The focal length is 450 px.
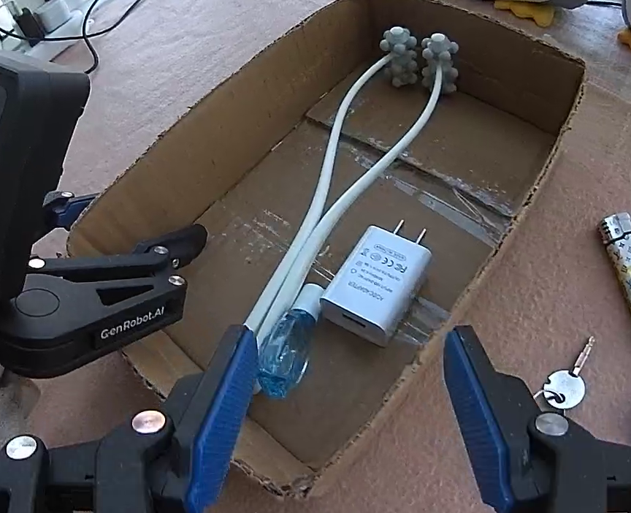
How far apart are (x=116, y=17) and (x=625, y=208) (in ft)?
1.760

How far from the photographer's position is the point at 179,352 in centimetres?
22.5

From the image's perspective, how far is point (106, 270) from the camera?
7.06 inches

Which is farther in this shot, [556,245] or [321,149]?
[321,149]

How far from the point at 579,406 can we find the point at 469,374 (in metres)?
0.136

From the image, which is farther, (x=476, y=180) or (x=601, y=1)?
(x=601, y=1)

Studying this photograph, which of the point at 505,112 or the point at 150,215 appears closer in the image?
the point at 150,215

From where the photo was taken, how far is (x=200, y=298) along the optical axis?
24.2 centimetres

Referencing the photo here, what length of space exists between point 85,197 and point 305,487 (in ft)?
0.634

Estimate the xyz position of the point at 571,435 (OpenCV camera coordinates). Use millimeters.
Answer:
(47, 35, 70)

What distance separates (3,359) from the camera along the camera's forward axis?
12.6 cm

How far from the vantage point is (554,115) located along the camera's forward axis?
239 millimetres

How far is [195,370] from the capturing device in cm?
21.6

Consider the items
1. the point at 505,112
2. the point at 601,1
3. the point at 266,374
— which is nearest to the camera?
the point at 266,374

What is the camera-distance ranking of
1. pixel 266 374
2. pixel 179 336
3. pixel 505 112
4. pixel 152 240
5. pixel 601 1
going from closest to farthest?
1. pixel 266 374
2. pixel 152 240
3. pixel 179 336
4. pixel 505 112
5. pixel 601 1

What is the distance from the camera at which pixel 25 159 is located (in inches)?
4.49

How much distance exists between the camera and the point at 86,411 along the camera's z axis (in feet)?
0.734

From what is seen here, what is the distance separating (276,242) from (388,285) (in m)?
0.077

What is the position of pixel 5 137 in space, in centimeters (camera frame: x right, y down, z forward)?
(-9.0, -3.2, 10.5)

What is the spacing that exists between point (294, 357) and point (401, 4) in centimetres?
23.0

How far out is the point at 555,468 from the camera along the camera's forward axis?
0.212 feet

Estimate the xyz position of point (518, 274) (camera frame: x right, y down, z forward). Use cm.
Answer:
(10.7, 1.1, 22.2)

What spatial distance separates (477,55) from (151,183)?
0.212 m
